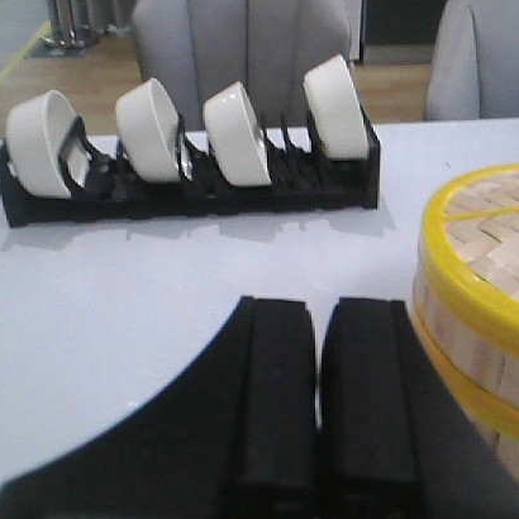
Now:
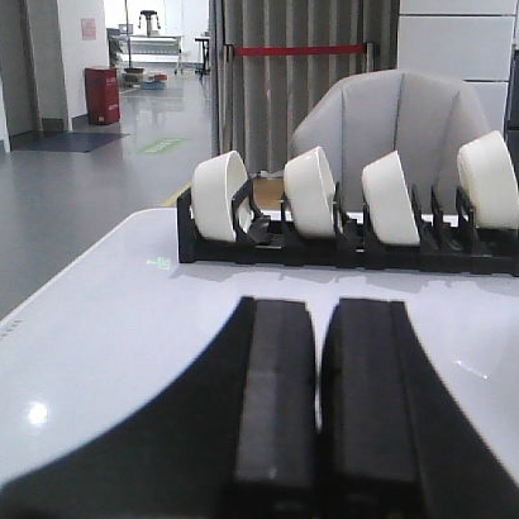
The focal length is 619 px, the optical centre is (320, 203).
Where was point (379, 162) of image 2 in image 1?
[220, 98]
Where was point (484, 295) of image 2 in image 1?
[335, 235]
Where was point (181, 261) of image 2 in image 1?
[11, 225]
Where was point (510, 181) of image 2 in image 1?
[356, 114]
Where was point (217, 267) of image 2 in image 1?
[54, 230]
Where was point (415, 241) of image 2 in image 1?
[266, 181]
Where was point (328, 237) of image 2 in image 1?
[174, 183]
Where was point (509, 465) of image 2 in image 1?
hidden
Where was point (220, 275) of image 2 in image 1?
[60, 240]
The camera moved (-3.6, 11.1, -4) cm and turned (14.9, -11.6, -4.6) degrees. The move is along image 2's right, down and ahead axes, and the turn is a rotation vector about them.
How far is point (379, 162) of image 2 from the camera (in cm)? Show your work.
In image 1: (220, 98)
Lens distortion: small
Without the rotation = (220, 98) rotated by (-14.9, 11.6, 4.6) degrees = (349, 258)
Parallax in y = 258 - 162 = 96 px
Pixels from centre = 258 - 203 = 55 px
Depth = (focal length * move down - pixels from centre * move ahead) / parallax = (619 * 11.1 - 55 * (-4)) / 96 = (6870.9 - (-220)) / 96 = 7090.9 / 96 = 73.9 cm
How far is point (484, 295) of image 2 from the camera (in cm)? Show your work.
In image 1: (335, 235)
Lens distortion: small
Without the rotation = (335, 235) rotated by (-14.9, 11.6, 4.6) degrees = (458, 413)
Parallax in y = 413 - 295 = 118 px
Pixels from centre = 413 - 203 = 210 px
Depth = (focal length * move down - pixels from centre * move ahead) / parallax = (619 * 11.1 - 210 * (-4)) / 118 = (6870.9 - (-840)) / 118 = 7710.9 / 118 = 65.3 cm
